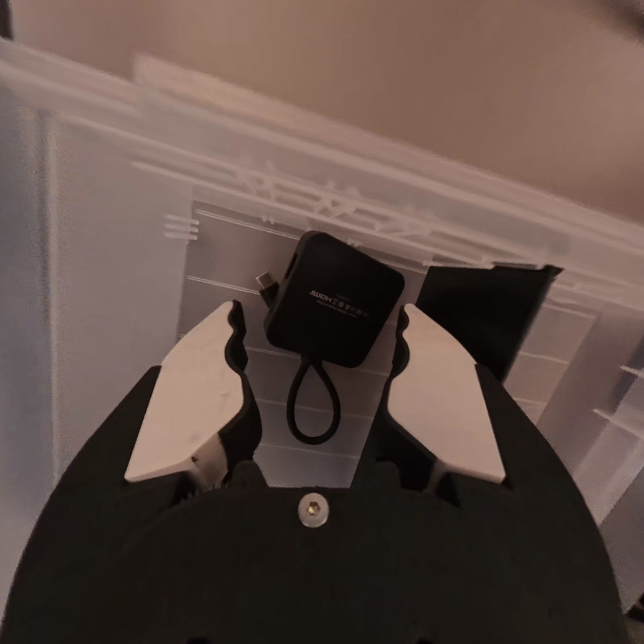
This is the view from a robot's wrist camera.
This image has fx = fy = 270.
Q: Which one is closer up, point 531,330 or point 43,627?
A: point 43,627
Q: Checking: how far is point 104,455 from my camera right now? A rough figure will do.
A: roughly 6cm
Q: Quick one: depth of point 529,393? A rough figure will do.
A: roughly 20cm
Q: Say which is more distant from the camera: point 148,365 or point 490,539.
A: point 148,365
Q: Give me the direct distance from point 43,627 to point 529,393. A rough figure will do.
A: roughly 25cm
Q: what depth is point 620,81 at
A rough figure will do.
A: roughly 14cm
